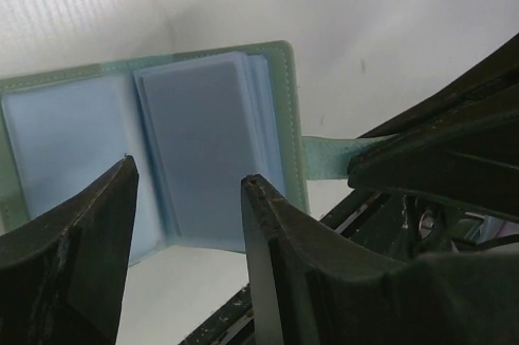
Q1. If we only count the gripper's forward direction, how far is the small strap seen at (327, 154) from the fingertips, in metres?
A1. 0.021m.

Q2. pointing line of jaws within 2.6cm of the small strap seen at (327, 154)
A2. Nope.

